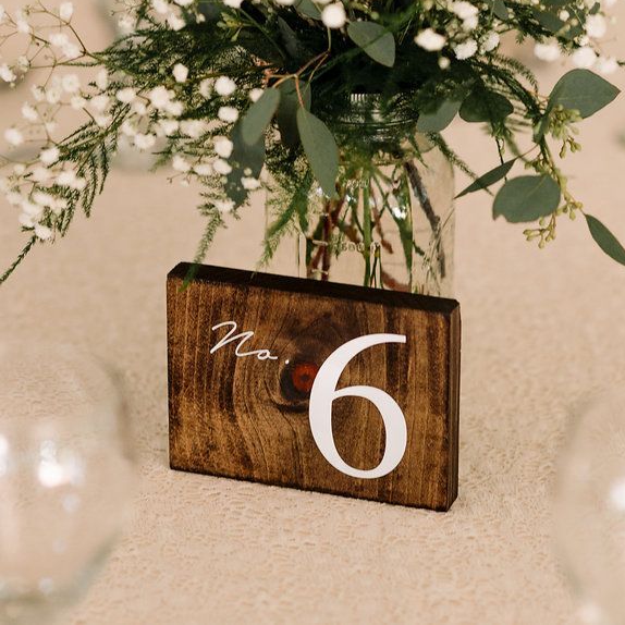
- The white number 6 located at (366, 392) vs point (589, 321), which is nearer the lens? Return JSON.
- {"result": "white number 6 located at (366, 392)"}
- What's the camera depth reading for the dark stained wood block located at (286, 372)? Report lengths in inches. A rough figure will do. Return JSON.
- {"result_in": 35}
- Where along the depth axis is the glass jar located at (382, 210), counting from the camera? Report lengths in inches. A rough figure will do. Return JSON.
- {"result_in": 36}
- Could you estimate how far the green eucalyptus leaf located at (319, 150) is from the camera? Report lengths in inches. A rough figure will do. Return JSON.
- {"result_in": 33}
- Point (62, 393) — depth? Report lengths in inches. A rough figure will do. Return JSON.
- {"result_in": 32}
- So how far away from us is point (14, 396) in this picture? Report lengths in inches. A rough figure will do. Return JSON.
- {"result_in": 32}
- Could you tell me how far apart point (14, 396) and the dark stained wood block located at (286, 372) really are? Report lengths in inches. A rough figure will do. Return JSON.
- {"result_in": 6}
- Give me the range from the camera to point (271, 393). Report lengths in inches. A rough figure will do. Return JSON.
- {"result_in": 36}
